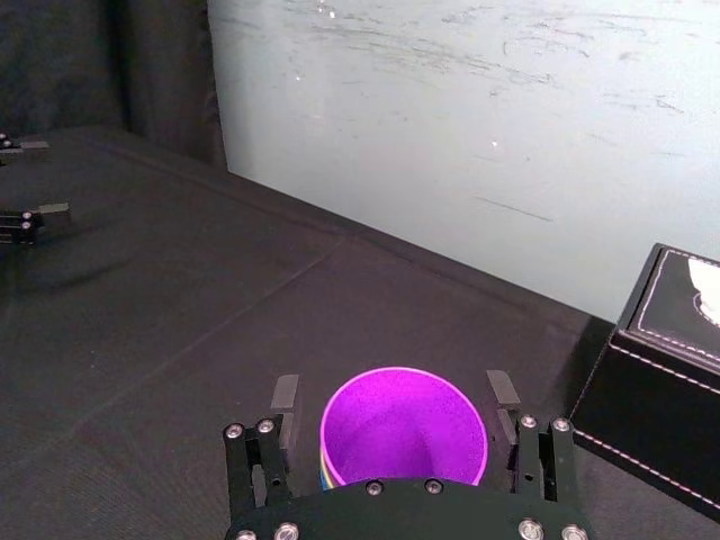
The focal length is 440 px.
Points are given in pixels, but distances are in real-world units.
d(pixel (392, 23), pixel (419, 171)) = 228 mm.
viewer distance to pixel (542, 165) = 618 mm.
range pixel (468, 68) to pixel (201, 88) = 499 mm.
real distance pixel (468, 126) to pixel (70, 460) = 618 mm.
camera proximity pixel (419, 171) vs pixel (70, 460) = Pixel (70, 460).
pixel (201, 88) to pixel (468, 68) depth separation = 203 mm.
